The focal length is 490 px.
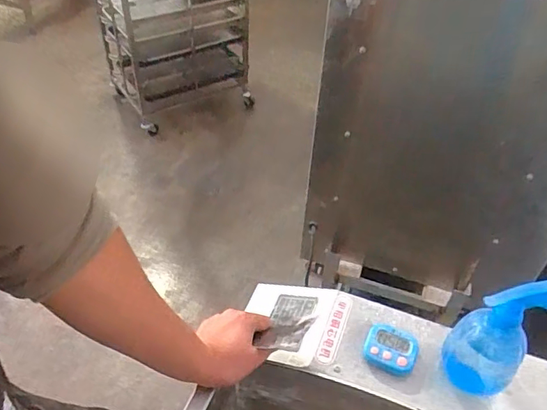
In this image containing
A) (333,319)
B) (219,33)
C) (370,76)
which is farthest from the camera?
(219,33)

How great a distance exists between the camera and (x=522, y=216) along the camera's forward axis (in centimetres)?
110.3

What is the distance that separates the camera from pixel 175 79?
8.269 ft

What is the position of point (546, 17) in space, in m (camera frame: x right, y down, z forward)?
(0.454, -0.312, 0.821)

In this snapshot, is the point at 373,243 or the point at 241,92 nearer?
the point at 373,243

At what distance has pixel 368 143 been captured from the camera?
117.4cm

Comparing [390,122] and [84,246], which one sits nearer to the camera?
[84,246]

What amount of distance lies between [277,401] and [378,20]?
68.5 centimetres

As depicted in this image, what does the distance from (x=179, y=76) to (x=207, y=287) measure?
1.208 m

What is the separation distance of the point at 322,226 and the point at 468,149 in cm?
45.1

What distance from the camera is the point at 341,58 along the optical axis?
101.8 centimetres

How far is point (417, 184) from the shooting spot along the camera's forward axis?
1188 mm

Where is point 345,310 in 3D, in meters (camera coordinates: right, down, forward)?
(0.107, 0.157, 0.732)

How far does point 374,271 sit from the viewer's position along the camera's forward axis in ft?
4.491

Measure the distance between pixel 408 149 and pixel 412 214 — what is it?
191 mm

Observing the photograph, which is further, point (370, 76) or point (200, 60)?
point (200, 60)

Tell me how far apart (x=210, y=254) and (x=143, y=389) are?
587 millimetres

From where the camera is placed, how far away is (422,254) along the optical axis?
128.6cm

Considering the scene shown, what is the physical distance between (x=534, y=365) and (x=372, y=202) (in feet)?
2.108

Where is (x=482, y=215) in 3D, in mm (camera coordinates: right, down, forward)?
(486, 24, 1148)

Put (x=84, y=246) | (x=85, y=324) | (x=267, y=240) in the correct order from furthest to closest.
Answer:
(x=267, y=240) > (x=85, y=324) > (x=84, y=246)

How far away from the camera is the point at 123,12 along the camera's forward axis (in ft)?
7.140

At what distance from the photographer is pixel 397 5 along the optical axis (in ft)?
2.891
